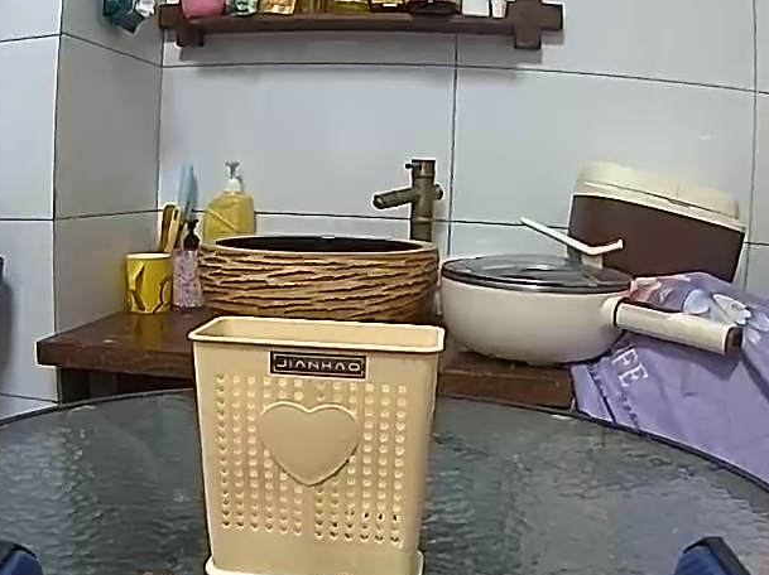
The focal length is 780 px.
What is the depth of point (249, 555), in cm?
46.1
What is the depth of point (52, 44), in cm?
112.3
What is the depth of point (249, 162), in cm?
151.7
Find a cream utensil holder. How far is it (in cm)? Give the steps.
Location: (316, 418)
Edge pixels: (203, 450), (427, 461)
Size in pixels = √((427 − 203)² + (461 − 450)²) = 224 px
Physical size ≈ 13.1 cm
Distance = focal length × physical size ÷ size in pixels = 780 × 13.1 ÷ 224 = 45.6 cm
